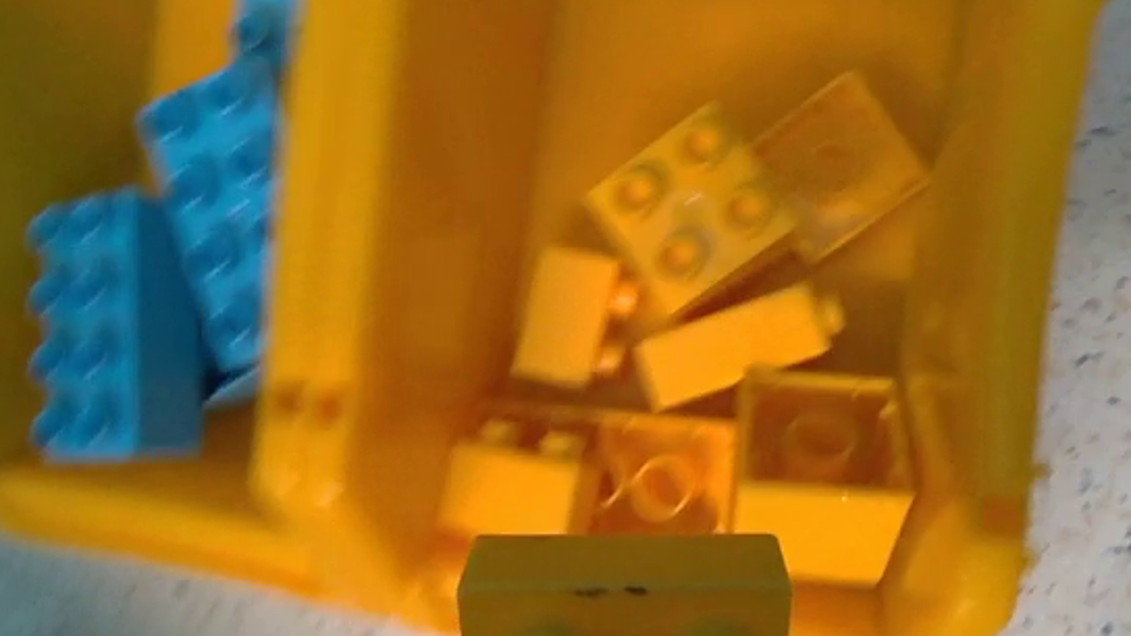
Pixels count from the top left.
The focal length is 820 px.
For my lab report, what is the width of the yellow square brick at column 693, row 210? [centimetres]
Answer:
It's about 3.3 cm across.
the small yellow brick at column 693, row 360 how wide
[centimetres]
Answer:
roughly 1.3 cm
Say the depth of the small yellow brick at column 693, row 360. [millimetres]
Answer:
Roughly 175 mm.
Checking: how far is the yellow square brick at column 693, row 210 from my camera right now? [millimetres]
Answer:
Estimated at 166 mm.
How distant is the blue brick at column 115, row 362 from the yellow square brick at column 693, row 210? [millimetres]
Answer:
The distance is about 141 mm.
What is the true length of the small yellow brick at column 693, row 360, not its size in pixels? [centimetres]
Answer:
It's 4.4 cm long.
